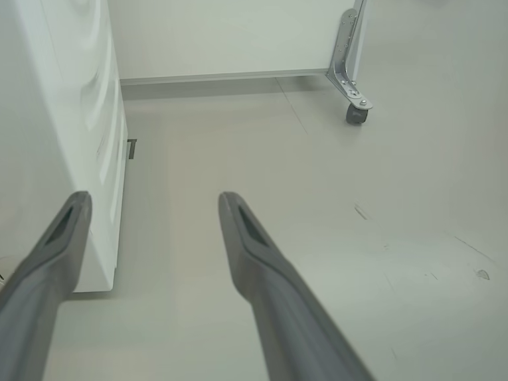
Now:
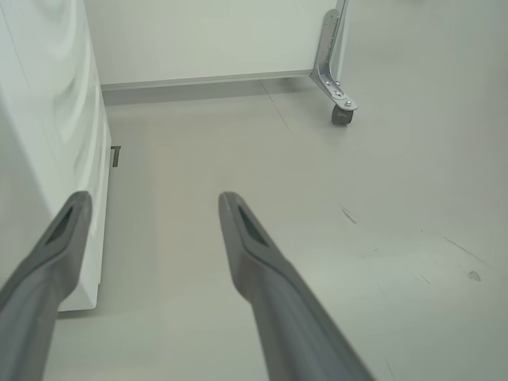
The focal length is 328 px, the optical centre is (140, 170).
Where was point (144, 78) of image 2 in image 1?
[161, 74]
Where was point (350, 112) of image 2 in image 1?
[365, 111]
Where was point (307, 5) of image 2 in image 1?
[325, 4]
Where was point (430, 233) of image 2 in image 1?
[441, 231]
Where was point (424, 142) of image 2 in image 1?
[439, 143]
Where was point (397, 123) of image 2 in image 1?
[412, 123]
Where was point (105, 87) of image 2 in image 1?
[124, 81]
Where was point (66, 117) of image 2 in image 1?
[90, 107]
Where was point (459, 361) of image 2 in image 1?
[464, 354]
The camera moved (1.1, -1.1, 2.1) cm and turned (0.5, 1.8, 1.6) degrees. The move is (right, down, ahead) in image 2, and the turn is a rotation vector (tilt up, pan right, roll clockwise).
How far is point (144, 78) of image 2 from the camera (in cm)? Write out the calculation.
Same point in image 1: (161, 74)
Lens distortion: small
Without the rotation = (161, 74) rotated by (-0.5, -1.8, -1.6) degrees = (148, 77)
Parallax in x = 148 - 144 = 4 px, too small to triangulate
Depth ≈ 87.8 cm
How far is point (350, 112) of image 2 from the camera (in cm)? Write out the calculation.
Same point in image 1: (365, 111)
Lens distortion: small
Without the rotation = (365, 111) rotated by (-0.5, -1.8, -1.6) degrees = (348, 109)
Parallax in y = 109 - 112 = -3 px, too small to triangulate
Depth ≈ 75.2 cm
